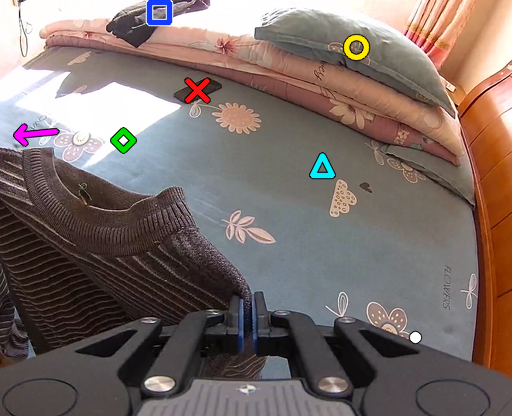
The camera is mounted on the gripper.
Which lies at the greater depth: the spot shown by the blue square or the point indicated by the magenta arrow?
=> the spot shown by the blue square
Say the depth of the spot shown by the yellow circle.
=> around 77.2 cm
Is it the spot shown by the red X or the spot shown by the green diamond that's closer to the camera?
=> the spot shown by the green diamond
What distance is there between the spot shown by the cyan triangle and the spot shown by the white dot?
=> around 53.2 cm
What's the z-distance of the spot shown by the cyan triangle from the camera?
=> around 83.4 cm
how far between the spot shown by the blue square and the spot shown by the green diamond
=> around 56.1 cm
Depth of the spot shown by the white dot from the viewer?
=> around 57.6 cm
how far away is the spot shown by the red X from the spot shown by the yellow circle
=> around 53.7 cm
